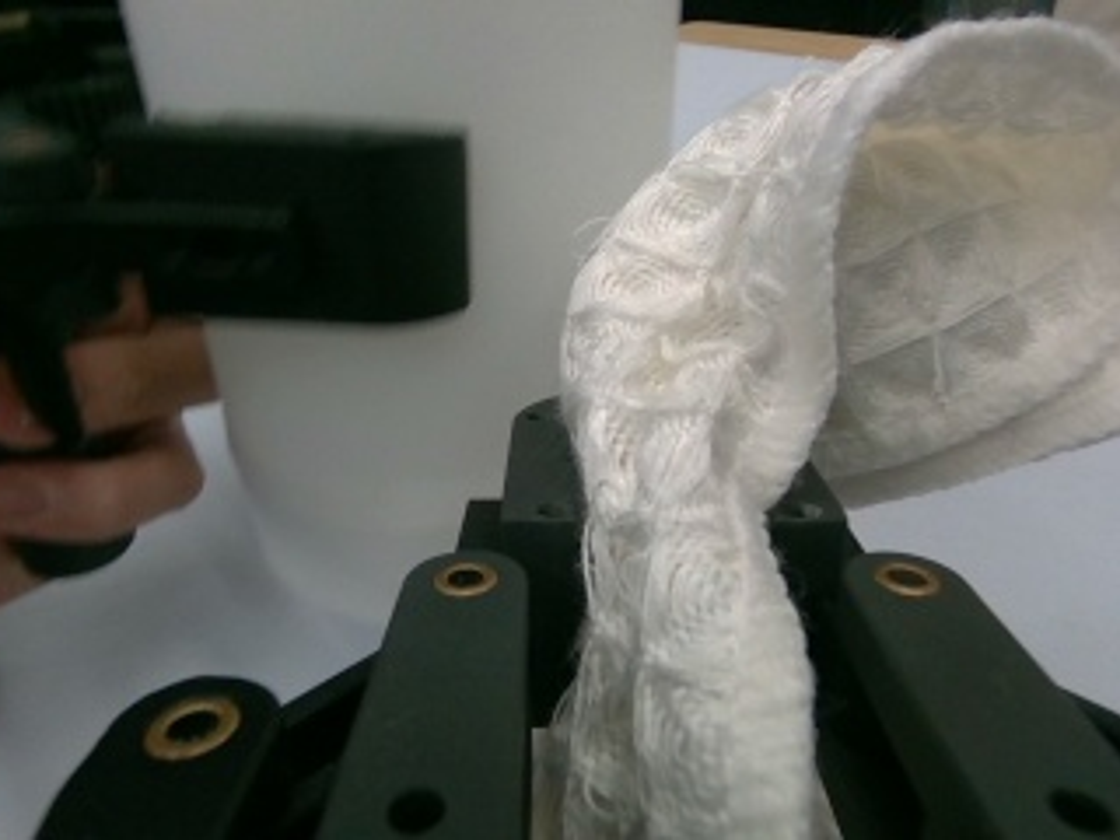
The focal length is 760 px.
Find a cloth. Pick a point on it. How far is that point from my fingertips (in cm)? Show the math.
Where the fingertips would meet: pixel (639, 463), depth ≈ 11.2 cm
Cloth: pixel (747, 369), depth ≈ 8.1 cm
Forward = object depth - fingertip depth = 8.1 - 11.2 = -3.1 cm
Right of the fingertips ≈ 0.9 cm
Down from the fingertips ≈ -1.2 cm
Straight-line distance = √(forward² + right² + down²) = √((-3.1)² + 0.9² + (-1.2)²) = 3.4 cm
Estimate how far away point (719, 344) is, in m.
0.08
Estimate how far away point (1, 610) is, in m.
0.24
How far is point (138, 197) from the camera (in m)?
0.09
